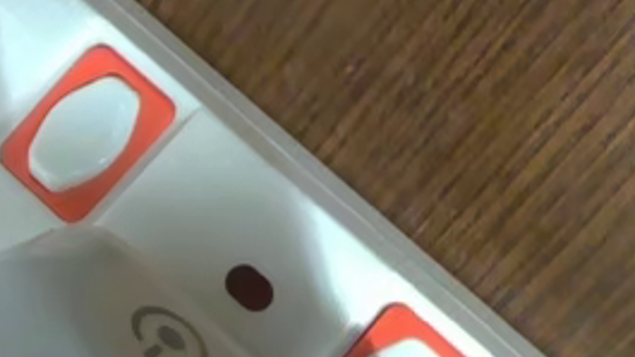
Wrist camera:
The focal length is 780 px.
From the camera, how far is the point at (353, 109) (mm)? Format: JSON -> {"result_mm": 124}
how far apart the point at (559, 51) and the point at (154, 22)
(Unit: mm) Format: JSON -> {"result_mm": 63}
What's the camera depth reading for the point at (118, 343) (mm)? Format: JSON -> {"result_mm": 82}
